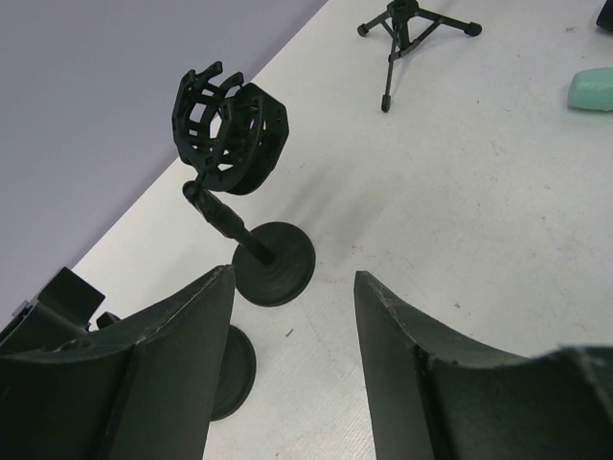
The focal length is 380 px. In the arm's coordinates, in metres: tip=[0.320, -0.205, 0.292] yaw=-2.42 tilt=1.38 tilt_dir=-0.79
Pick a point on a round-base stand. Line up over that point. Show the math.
Round-base stand: pixel (273, 285)
Where the gripper would land: (388, 372)
Error right in the picture ≈ -0.125 m
Error up in the picture ≈ 0.102 m
Picture right, in the arm's axes = (cos(yaw), sin(yaw)) = (cos(-2.42), sin(-2.42)) = (-0.751, -0.661)
Picture up, in the arm's axes = (-sin(yaw), cos(yaw)) = (0.661, -0.751)
Move = error right × picture right + error up × picture up = -0.125 × (-0.751, -0.661) + 0.102 × (0.661, -0.751) = (0.161, 0.006) m
Goal = tip + move = (0.320, -0.205) + (0.161, 0.006) = (0.481, -0.199) m
Length of the move = √(0.161² + 0.006²) = 0.161 m
Lined up before moving (within 0.02 m)? 0.161 ≥ 0.02, so no
